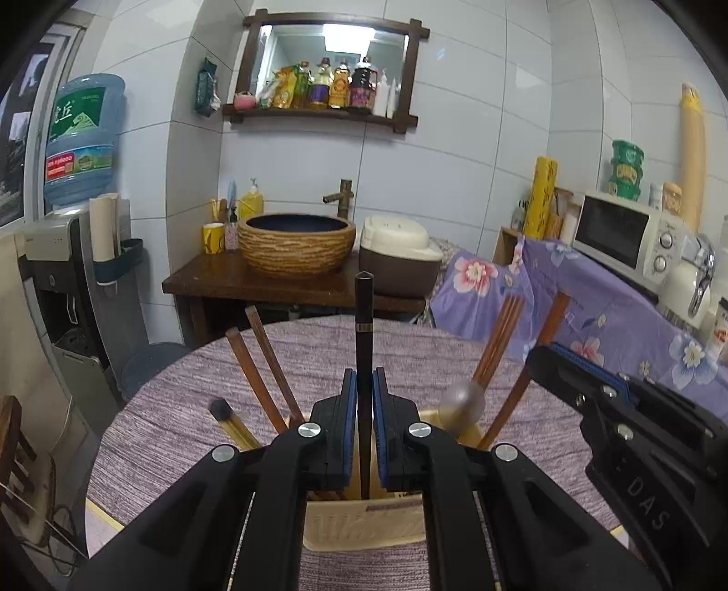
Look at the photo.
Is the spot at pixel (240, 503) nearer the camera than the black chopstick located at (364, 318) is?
Yep

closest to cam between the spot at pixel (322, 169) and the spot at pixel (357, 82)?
The spot at pixel (357, 82) is closer to the camera.

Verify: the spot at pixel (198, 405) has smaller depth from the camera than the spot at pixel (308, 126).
Yep

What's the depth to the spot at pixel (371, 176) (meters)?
The camera is 1.046 m from the spot at pixel (371, 176).

